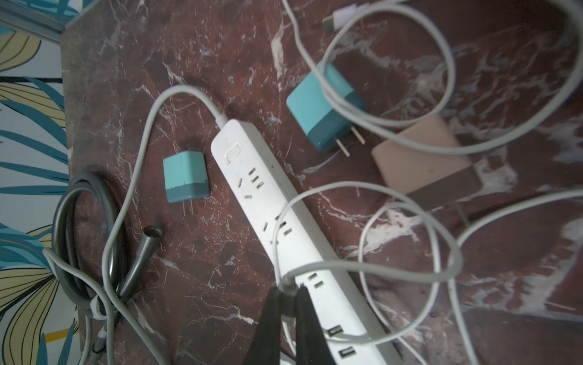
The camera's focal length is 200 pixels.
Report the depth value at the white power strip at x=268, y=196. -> 6.5 in
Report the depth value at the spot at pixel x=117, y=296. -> 10.7 in
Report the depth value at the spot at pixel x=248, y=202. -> 6.8 in
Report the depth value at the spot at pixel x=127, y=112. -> 11.6 in
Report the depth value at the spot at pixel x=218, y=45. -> 8.4 in
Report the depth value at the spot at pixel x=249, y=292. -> 8.2 in
